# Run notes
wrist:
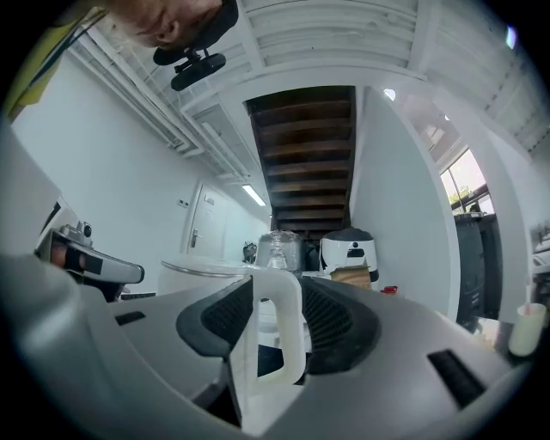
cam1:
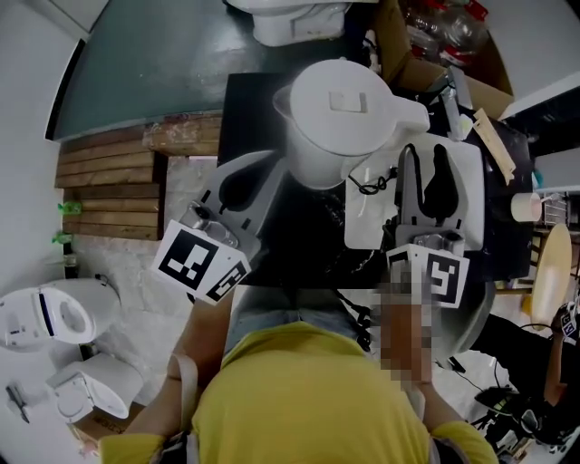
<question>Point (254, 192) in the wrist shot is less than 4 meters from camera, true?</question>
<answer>yes</answer>
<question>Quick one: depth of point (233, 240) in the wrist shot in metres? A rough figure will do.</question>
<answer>about 3.3 meters</answer>
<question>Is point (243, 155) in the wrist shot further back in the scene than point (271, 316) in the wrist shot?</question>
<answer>yes</answer>
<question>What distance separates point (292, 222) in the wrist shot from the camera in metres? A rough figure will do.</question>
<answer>about 2.5 meters</answer>
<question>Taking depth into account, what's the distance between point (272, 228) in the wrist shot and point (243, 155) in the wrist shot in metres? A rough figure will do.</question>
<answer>about 1.5 meters</answer>
